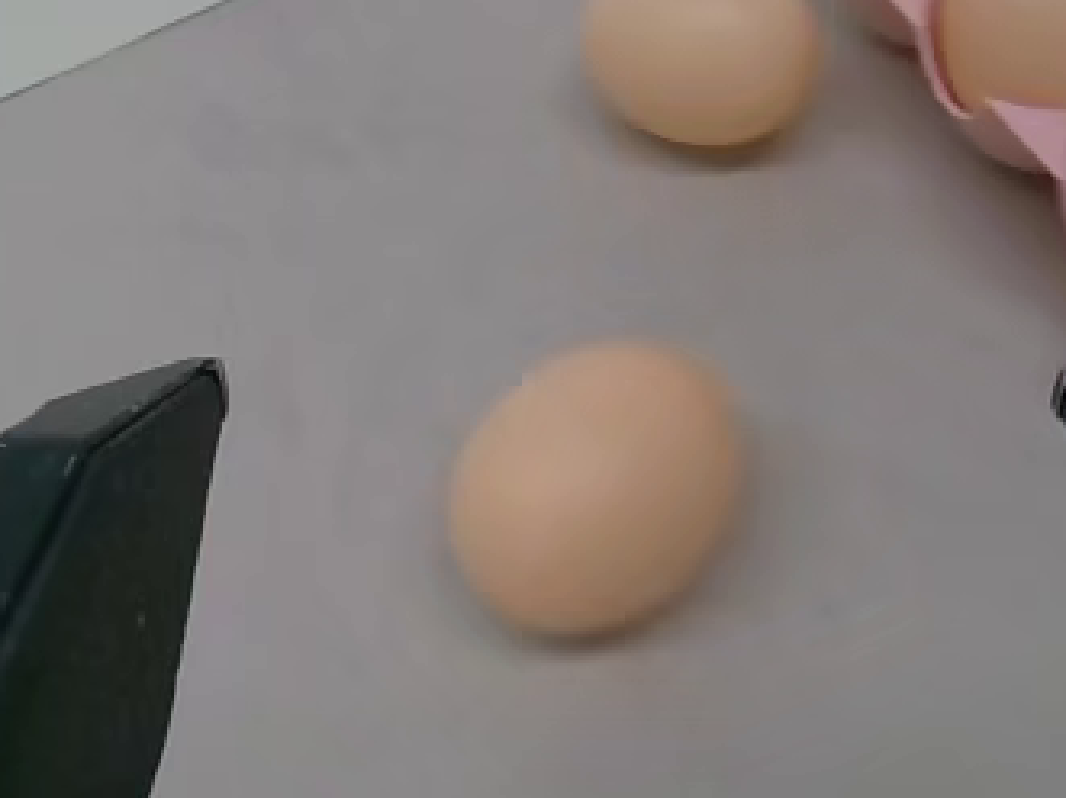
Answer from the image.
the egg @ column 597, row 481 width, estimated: 4.7 centimeters
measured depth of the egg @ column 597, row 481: 17.4 centimeters
